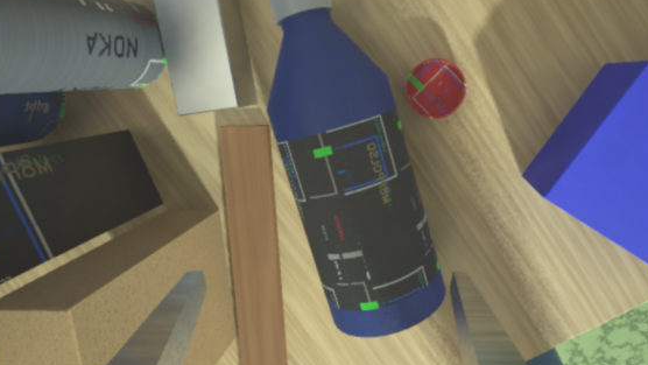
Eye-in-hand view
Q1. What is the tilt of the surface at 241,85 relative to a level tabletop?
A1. about 90°

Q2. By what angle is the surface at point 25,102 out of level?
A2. about 90°

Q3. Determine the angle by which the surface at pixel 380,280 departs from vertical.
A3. about 79°

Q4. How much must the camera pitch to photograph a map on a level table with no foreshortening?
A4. about 20°

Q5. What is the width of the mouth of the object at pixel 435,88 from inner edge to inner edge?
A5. about 0.031 meters

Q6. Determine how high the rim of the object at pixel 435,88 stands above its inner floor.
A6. about 0.011 meters

